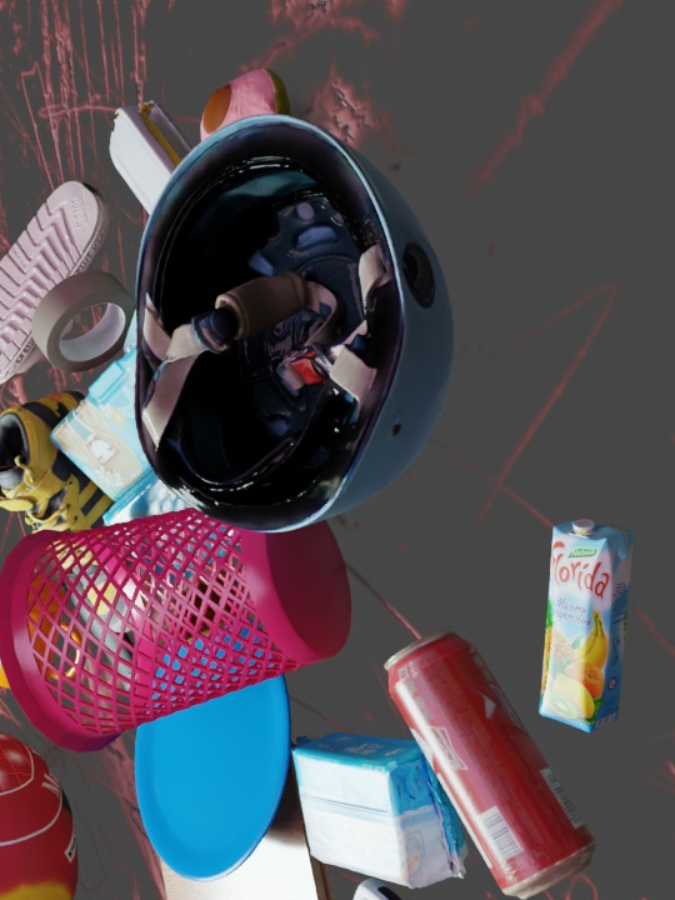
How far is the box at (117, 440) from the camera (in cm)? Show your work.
Edge pixels: (132, 327), (190, 508)
Actual span: about 15.7 cm
Apparent span = sqrt((190 - 132)^2 + (508 - 327)^2) = 190 px
Focal length: about 1150 px
Depth = focal length * actual span / apparent span = 1150 * 15.7 / 190 = 95.0 cm
